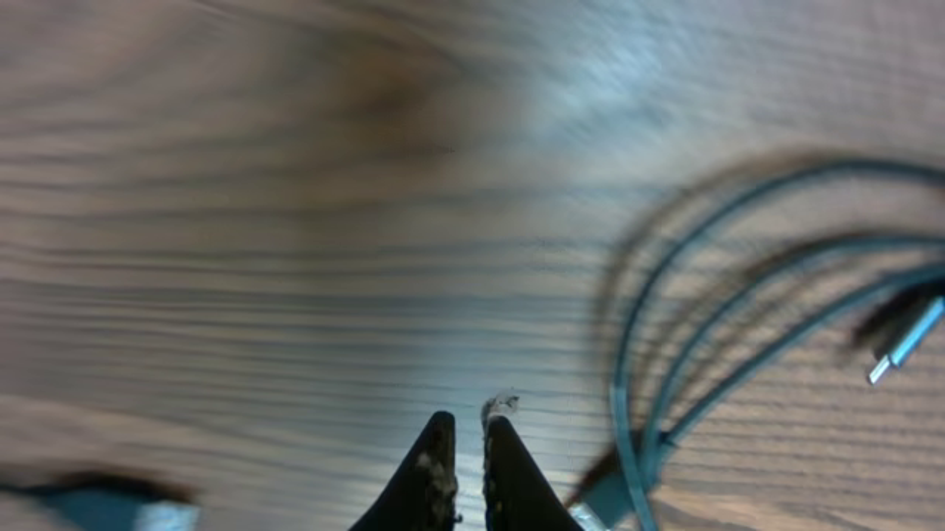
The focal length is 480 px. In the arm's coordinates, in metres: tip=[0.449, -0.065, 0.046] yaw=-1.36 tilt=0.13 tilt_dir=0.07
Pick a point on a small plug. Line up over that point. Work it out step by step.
Small plug: pixel (920, 319)
Where the gripper would land: (468, 325)
Error right in the image ≈ 0.133 m
Error up in the image ≈ 0.005 m
Image right, in the arm's axes = (cos(yaw), sin(yaw)) = (cos(-1.36), sin(-1.36)) = (0.209, -0.978)
Image up, in the arm's axes = (-sin(yaw), cos(yaw)) = (0.978, 0.209)
Move = error right · image right + error up · image up = 0.133 · (0.209, -0.978) + 0.005 · (0.978, 0.209) = (0.033, -0.129) m
Goal = tip + move = (0.449, -0.065) + (0.033, -0.129) = (0.482, -0.194) m
Length of the move = √(0.033² + (-0.129)²) = 0.133 m
Already lined up (within 0.02 m)? 0.133 ≥ 0.02, so no
